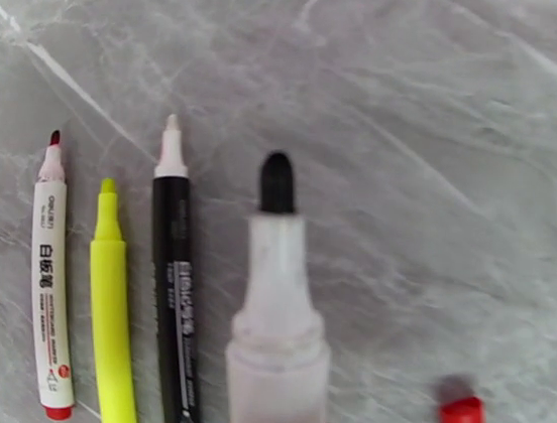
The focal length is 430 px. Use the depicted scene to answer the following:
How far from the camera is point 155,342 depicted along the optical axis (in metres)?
0.160

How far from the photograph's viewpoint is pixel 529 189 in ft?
0.462

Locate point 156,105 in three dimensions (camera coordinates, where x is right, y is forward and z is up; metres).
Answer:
(-0.052, 0.173, 0.046)

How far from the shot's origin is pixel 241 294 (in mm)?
156

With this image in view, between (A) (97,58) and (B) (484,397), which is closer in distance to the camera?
(B) (484,397)

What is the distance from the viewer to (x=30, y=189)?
18.1 centimetres

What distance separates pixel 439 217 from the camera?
146 millimetres

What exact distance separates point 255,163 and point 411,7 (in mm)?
95

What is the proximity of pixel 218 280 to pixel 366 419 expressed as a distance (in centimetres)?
7.8

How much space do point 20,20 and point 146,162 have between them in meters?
0.147

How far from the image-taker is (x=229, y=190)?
162mm

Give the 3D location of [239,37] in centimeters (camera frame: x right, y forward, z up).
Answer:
(-1.7, 17.0, 7.5)

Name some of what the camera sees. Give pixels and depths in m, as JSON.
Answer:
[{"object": "red-tipped marker", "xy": [49, 298], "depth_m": 0.157}, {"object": "yellow highlighter", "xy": [113, 337], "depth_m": 0.151}, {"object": "white marker", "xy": [277, 319], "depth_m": 0.051}, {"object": "black pen", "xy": [177, 319], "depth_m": 0.146}]

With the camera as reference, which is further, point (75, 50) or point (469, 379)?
point (75, 50)

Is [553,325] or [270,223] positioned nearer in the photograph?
[270,223]

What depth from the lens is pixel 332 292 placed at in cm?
15.0

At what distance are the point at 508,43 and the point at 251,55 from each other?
0.110 m

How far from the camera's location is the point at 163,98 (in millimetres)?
172
